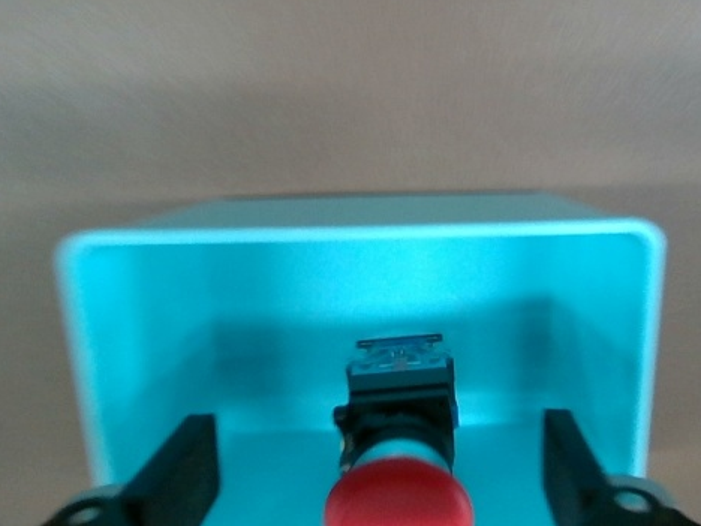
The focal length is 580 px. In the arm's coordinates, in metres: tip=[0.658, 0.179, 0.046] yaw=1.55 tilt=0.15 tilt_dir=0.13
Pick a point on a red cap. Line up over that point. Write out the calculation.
Red cap: pixel (396, 508)
Spot straight below the gripper: (383, 428)
Gap right in the image ~ 0.004 m
Gap up in the image ~ -0.007 m
Image right, in the arm's axes = (cos(yaw), sin(yaw)) = (cos(1.55), sin(1.55)) = (0.021, 1.000)
Image up, in the arm's axes = (-sin(yaw), cos(yaw)) = (-1.000, 0.021)
Move = gap right * image right + gap up * image up = 0.004 * (0.021, 1.000) + (-0.007) * (-1.000, 0.021) = (0.007, 0.004) m
Target = tip + move = (0.658, 0.179) + (0.007, 0.004) = (0.665, 0.183) m
Length of the move = sqrt(0.007**2 + 0.004**2) = 0.008 m
Lined up before moving (within 0.02 m)? 0.008 < 0.02, so yes
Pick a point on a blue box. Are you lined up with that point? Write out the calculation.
Blue box: pixel (226, 307)
Spot straight below the gripper: (383, 428)
Gap right in the image ~ -0.059 m
Gap up in the image ~ 0.014 m
Image right, in the arm's axes = (cos(yaw), sin(yaw)) = (cos(1.55), sin(1.55)) = (0.021, 1.000)
Image up, in the arm's axes = (-sin(yaw), cos(yaw)) = (-1.000, 0.021)
Move = gap right * image right + gap up * image up = -0.059 * (0.021, 1.000) + 0.014 * (-1.000, 0.021) = (-0.015, -0.059) m
Target = tip + move = (0.658, 0.179) + (-0.015, -0.059) = (0.643, 0.120) m
Length of the move = sqrt((-0.015)**2 + (-0.059)**2) = 0.061 m
Lined up (within 0.02 m)? 0.061 >= 0.02, so no
